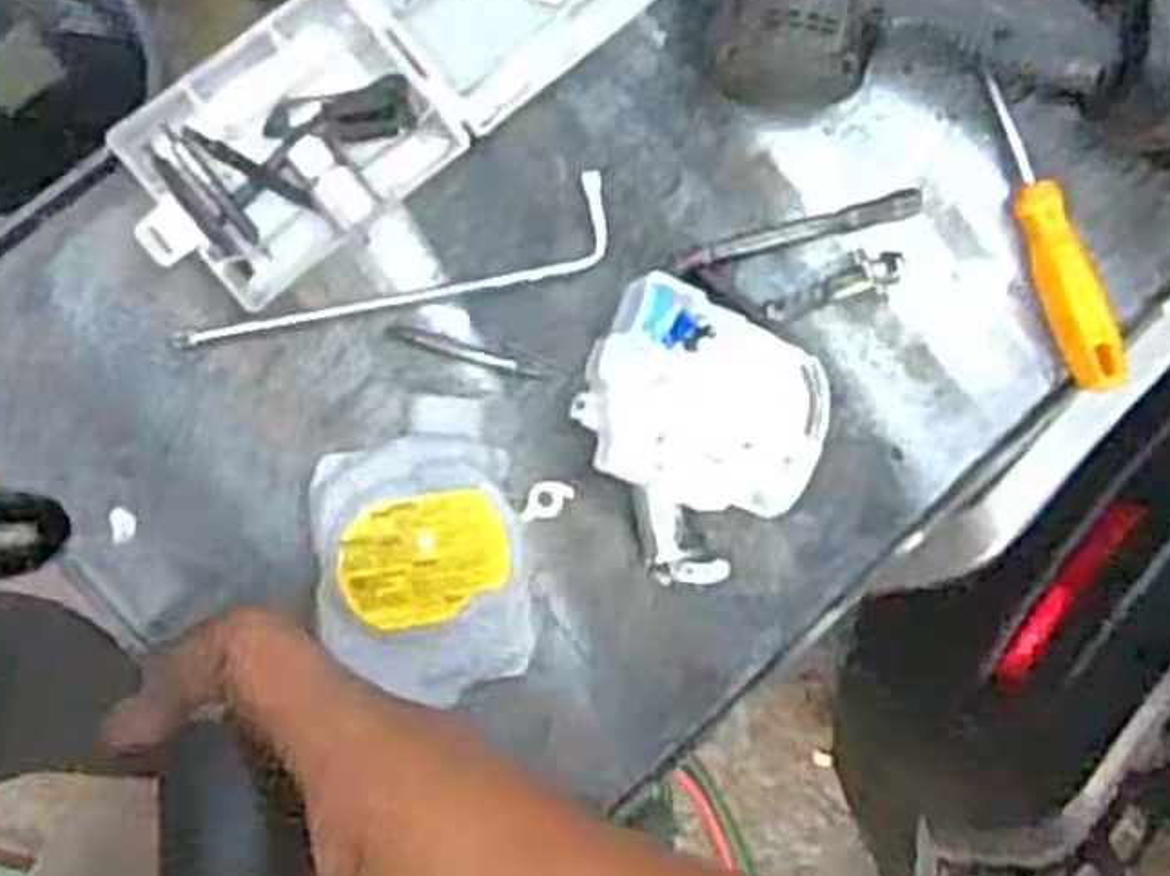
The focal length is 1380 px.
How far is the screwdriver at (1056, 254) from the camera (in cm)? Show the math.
Opposite edges: (995, 81), (1106, 392)
Physical size across the view: about 13.9 cm
Apparent size = sqrt((1106 - 995)^2 + (392 - 81)^2) = 330 px
Depth = focal length * physical size / apparent size = 1380 * 13.9 / 330 = 58.1 cm
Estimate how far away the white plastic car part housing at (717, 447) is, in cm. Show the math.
Opposite edges: (798, 344), (661, 581)
Physical size across the view: about 10.7 cm
Apparent size = sqrt((798 - 661)^2 + (581 - 344)^2) = 274 px
Depth = focal length * physical size / apparent size = 1380 * 10.7 / 274 = 53.9 cm
